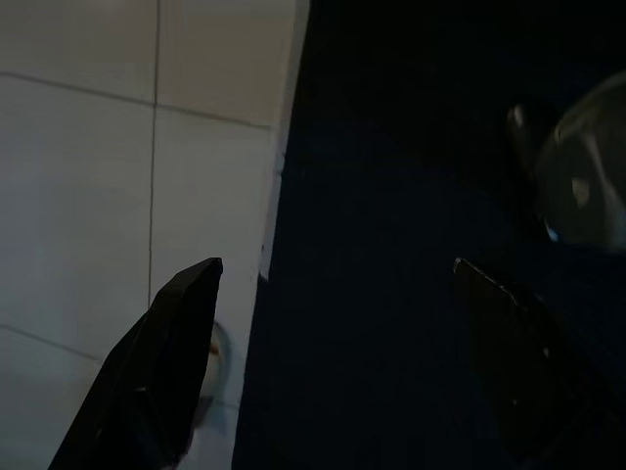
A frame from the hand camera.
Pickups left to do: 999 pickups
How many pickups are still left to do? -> There are 999 pickups left to do.
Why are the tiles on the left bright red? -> The tiles on the left aren't red; they are pale, whitish tiles.
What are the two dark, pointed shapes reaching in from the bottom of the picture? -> The gripper's fingers
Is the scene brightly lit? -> No, it's quite dark.
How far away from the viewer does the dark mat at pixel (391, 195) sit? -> Around 57.3 centimetres.
